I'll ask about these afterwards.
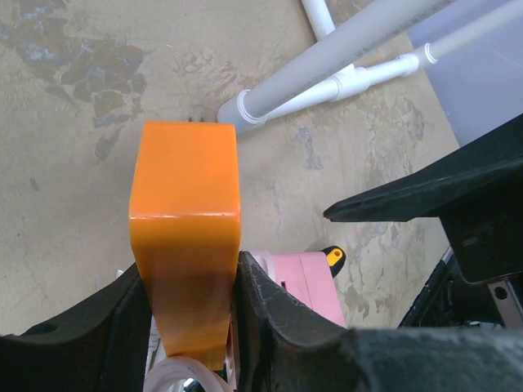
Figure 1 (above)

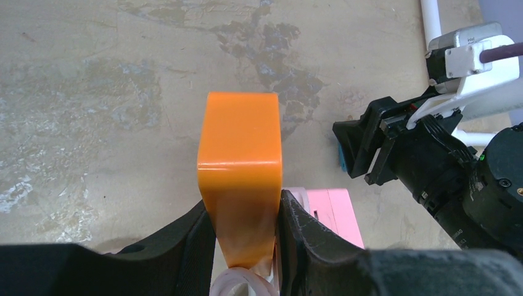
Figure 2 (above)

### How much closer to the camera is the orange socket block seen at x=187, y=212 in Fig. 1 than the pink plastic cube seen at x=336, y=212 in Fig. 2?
92 mm.

